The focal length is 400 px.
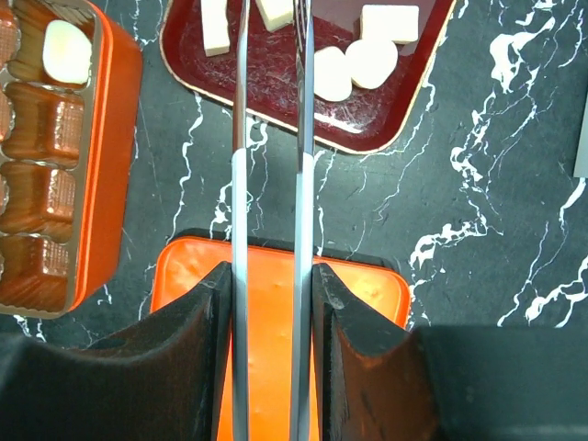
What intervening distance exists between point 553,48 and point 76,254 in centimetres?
34.5

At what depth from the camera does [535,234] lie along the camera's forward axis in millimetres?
306

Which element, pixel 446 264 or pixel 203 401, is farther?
pixel 446 264

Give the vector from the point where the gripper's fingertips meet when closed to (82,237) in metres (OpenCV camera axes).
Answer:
(-0.114, -0.009, 0.079)

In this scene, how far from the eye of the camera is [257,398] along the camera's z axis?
0.312 metres

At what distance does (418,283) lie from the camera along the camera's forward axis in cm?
30.7

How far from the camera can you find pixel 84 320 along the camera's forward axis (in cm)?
29.8

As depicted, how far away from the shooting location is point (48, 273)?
0.272 meters

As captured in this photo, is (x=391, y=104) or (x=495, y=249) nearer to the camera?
(x=391, y=104)

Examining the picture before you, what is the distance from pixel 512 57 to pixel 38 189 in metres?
0.336

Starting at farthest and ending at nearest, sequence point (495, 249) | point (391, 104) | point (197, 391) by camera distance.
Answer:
point (495, 249)
point (391, 104)
point (197, 391)

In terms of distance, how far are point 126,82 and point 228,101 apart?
63mm

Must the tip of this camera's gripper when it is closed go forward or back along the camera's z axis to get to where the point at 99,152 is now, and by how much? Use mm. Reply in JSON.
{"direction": "forward", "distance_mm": 77}

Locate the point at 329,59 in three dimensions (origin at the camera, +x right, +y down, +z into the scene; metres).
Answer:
(0.023, -0.103, 0.255)

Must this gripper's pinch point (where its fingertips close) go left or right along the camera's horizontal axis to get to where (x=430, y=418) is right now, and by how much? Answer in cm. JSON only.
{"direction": "right", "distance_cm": 2.1}

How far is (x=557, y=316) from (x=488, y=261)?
78mm

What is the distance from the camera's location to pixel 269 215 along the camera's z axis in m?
0.292

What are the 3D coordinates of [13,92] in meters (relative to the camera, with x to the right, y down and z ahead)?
(-0.153, -0.070, 0.215)

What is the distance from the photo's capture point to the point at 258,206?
291mm

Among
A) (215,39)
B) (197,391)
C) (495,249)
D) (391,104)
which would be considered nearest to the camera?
(197,391)

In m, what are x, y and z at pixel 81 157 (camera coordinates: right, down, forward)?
(-0.117, -0.035, 0.218)

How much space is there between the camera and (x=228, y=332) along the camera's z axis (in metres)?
0.133

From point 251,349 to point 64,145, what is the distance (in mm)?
195

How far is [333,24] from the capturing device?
10.61 inches

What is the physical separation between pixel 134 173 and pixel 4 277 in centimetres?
10.2

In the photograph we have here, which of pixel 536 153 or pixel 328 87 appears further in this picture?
pixel 536 153

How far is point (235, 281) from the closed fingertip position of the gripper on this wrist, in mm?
20
